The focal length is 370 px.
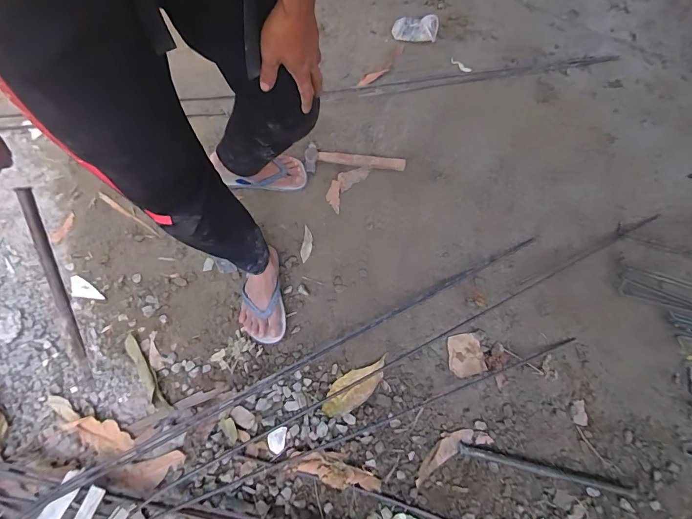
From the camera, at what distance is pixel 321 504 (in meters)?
0.833

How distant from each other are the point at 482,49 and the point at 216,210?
113.8cm

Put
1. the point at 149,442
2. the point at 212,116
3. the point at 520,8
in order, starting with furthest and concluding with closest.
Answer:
1. the point at 520,8
2. the point at 212,116
3. the point at 149,442

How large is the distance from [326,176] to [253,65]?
59.9 centimetres

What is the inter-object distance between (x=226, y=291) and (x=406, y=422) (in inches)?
22.53

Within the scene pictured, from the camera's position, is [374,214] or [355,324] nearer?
[355,324]

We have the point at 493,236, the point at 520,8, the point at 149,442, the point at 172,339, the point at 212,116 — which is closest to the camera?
the point at 149,442

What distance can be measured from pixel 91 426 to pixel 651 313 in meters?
1.421

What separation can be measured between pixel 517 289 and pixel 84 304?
1151 mm

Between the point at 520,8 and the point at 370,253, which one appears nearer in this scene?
the point at 370,253

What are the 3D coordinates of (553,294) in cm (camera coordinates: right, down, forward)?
(56.9, 9.7, 102.4)

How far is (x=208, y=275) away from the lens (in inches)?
40.21

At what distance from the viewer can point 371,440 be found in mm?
888

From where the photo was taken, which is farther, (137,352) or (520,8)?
(520,8)

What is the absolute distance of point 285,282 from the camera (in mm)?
1026

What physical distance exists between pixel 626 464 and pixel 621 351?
266 millimetres

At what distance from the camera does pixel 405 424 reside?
0.907 meters

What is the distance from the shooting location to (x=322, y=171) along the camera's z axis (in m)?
1.130

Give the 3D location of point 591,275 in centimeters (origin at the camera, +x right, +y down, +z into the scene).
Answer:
(68.1, 4.4, 103.6)

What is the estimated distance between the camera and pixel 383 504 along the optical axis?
83.6 cm

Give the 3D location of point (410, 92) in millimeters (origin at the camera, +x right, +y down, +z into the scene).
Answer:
(214, -557, 1246)

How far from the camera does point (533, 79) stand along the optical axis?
1.260m

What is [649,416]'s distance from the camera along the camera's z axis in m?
0.927
